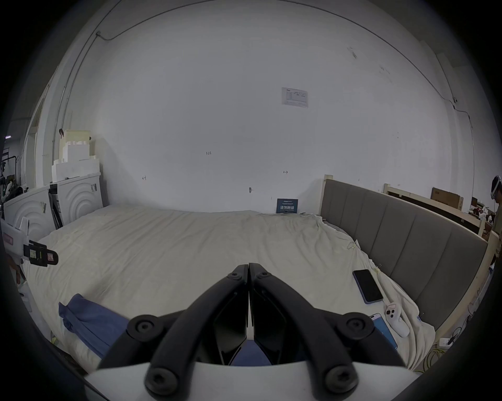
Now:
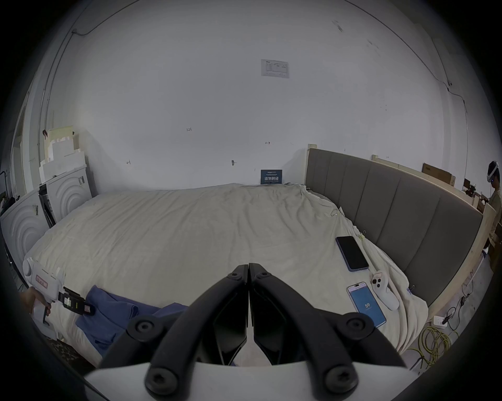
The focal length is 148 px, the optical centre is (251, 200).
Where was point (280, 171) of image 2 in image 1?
[296, 201]
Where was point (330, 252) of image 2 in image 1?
[348, 285]
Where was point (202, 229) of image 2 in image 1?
[222, 258]
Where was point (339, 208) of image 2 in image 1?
[355, 241]
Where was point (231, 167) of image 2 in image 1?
[248, 194]
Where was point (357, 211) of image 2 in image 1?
[373, 244]
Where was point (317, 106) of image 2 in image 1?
[333, 136]
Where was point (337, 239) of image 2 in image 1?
[354, 272]
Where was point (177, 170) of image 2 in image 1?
[193, 192]
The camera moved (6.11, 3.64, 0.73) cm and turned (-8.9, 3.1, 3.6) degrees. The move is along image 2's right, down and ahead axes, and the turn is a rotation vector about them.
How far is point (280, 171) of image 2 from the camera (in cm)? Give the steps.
Same point in image 1: (296, 201)
Lens distortion: small
Corrected for the turn = (296, 201) rotated by (8.9, -3.1, -3.6) degrees = (287, 175)
Disparity in x = 287 - 280 = 7 px, too small to triangulate
Depth by eye ~ 119.6 cm
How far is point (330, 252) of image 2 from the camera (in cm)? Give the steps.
Same point in image 1: (348, 285)
Lens distortion: too large to triangulate
Depth by eye ~ 44.2 cm
